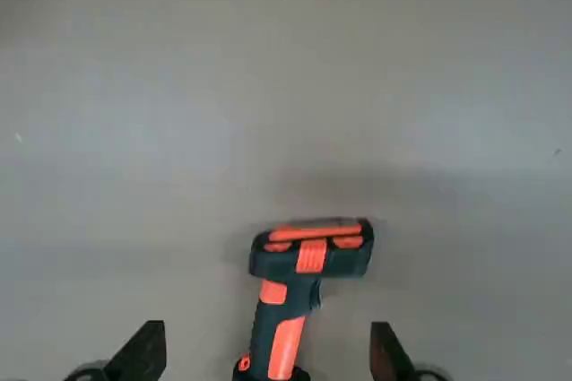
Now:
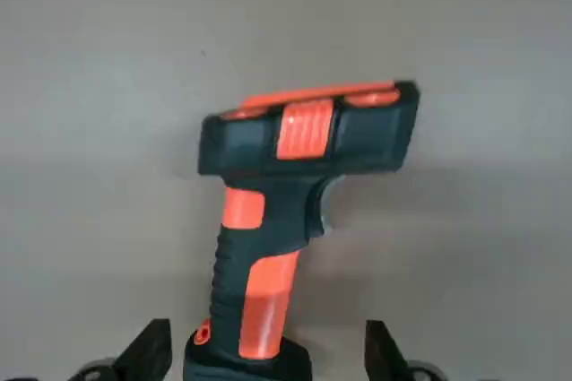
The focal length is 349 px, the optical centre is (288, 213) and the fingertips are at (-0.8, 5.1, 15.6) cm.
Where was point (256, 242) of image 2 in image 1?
[281, 311]
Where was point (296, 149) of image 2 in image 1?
[306, 268]
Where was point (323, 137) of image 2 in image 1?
[321, 262]
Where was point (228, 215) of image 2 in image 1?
[264, 295]
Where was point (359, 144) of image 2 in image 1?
[340, 268]
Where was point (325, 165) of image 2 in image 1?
[321, 276]
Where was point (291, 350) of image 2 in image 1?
[300, 374]
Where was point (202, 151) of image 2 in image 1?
[252, 260]
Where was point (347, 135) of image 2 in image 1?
[334, 263]
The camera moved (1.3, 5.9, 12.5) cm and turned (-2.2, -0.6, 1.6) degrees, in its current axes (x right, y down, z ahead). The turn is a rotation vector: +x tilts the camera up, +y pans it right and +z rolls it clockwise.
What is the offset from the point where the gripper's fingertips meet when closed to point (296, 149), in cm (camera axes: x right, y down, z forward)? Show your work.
Match in image 1: (306, 268)
Lens distortion: small
Without the rotation = (306, 268) rotated by (2.2, 0.6, -1.6) degrees = (311, 254)
Parallax in y = 254 − 149 = 105 px
Pixels from centre = 254 − 213 = 41 px
Depth = (focal length × move down − pixels from centre × move ahead) ÷ parallax = (349 × 5.9 − 41 × 12.5) ÷ 105 = (2059.1 − 512.5) ÷ 105 = 1546.6 ÷ 105 = 14.7 cm
Right of the camera = (x − centre x) × depth ÷ focal length = (296 − 288) × 14.7 ÷ 349 = 0.3 cm
Down from the camera = (y − centre y) × depth ÷ focal length = (149 − 213) × 14.7 ÷ 349 = -2.7 cm
From the fingertips = (right, down, depth) − fingertips = (0.3, -2.7, 14.7) − (-0.8, 5.1, 15.6) = (1.1, -7.8, -0.9) cm
Between the fingers? no
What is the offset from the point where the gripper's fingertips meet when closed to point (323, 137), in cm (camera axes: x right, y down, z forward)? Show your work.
Match in image 1: (321, 262)
Lens distortion: small
Without the rotation = (321, 262) rotated by (2.2, 0.6, -1.6) degrees = (326, 247)
Parallax in y = 247 − 137 = 110 px
Pixels from centre = 247 − 213 = 34 px
Depth = (focal length × move down − pixels from centre × move ahead) ÷ parallax = (349 × 5.9 − 34 × 12.5) ÷ 110 = (2059.1 − 425) ÷ 110 = 1634.1 ÷ 110 = 14.9 cm
Right of the camera = (x − centre x) × depth ÷ focal length = (323 − 288) × 14.9 ÷ 349 = 1.5 cm
Down from the camera = (y − centre y) × depth ÷ focal length = (137 − 213) × 14.9 ÷ 349 = -3.2 cm
From the fingertips = (right, down, depth) − fingertips = (1.5, -3.2, 14.9) − (-0.8, 5.1, 15.6) = (2.3, -8.3, -0.7) cm
Between the fingers? no
